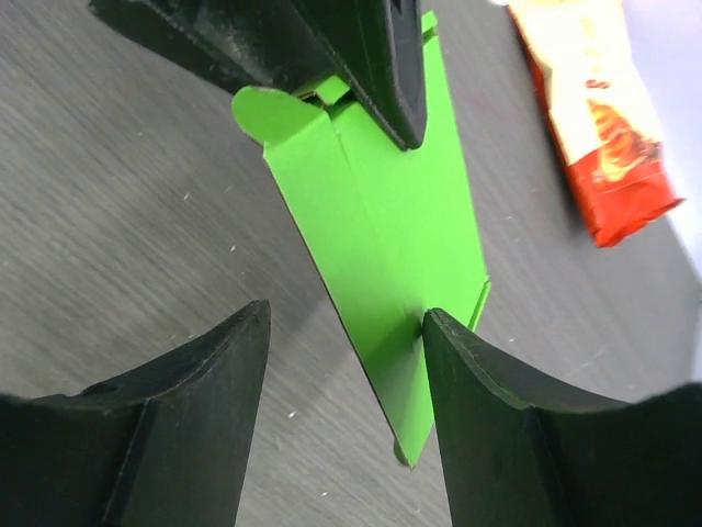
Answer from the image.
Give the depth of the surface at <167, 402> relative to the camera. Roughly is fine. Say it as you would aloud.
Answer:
seven centimetres
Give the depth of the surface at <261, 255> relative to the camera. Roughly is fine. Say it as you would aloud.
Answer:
twenty-four centimetres
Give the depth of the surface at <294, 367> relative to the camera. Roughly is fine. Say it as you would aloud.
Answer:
twenty-four centimetres
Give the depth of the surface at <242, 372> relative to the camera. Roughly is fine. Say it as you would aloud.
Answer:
eleven centimetres
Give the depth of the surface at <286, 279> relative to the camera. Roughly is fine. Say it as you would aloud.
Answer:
twenty-four centimetres
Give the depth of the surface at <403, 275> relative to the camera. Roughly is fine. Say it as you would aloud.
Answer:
fourteen centimetres
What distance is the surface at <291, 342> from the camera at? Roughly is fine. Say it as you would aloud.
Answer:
twenty-four centimetres
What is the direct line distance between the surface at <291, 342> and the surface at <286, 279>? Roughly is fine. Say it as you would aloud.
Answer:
three centimetres
